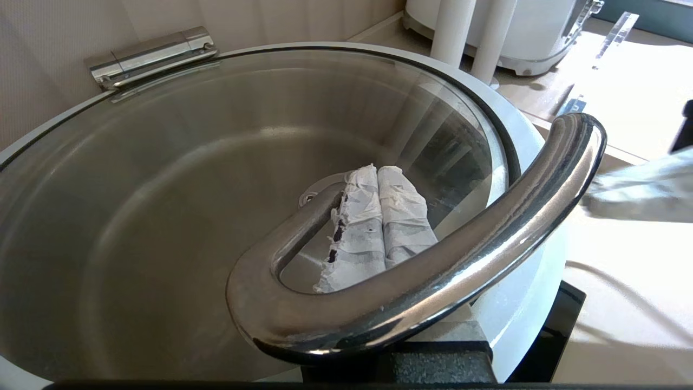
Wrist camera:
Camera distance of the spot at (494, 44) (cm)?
About 47.1 cm

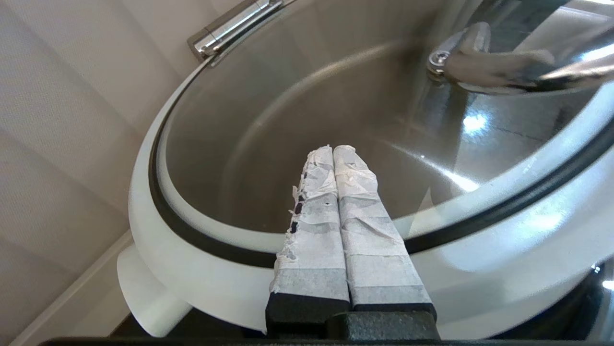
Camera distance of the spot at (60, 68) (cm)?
About 26.3 cm

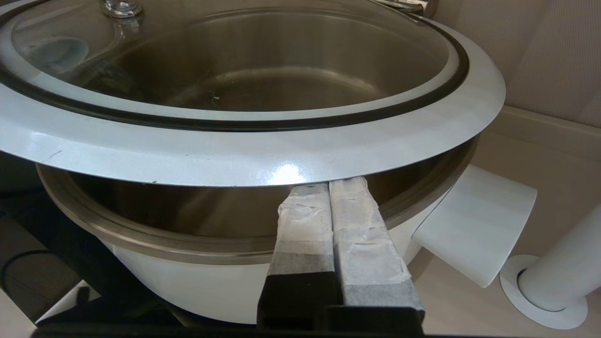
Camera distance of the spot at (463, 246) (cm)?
About 17.0 cm

